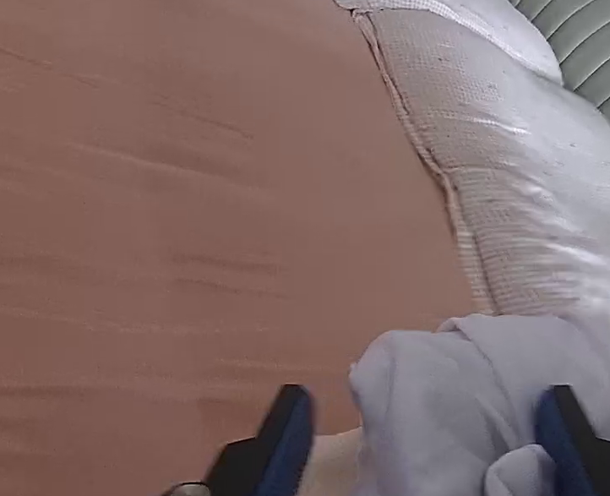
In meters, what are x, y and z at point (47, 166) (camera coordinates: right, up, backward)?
(-0.118, 0.036, -0.213)

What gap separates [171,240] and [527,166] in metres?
0.359

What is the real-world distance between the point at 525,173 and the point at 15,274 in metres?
0.420

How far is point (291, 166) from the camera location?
0.320m

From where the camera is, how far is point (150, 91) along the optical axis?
27.7 cm

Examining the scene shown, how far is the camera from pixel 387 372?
0.112 metres

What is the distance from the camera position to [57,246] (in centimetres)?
19.9

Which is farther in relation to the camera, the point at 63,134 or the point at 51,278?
the point at 63,134

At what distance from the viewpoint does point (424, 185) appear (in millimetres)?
414

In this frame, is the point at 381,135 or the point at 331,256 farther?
the point at 381,135

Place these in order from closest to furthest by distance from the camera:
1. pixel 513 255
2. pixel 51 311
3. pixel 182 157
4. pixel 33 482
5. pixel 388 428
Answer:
pixel 388 428 → pixel 33 482 → pixel 51 311 → pixel 182 157 → pixel 513 255

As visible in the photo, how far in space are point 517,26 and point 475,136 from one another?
35.5 cm

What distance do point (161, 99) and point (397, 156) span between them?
0.203 meters

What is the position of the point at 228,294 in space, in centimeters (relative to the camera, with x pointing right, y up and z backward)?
(-3.6, -2.1, -24.1)

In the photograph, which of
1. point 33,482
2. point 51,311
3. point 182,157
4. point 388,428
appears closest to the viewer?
point 388,428

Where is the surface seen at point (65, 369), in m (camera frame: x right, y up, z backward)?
(-0.091, -0.043, -0.175)

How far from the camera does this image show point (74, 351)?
0.182 metres

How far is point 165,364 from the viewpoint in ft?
0.665

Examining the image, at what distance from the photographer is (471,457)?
0.100 meters

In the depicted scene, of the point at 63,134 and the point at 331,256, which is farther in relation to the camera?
the point at 331,256

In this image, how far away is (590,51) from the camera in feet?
2.230

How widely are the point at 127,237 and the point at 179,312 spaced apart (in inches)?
1.60

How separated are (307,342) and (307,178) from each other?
0.114 metres
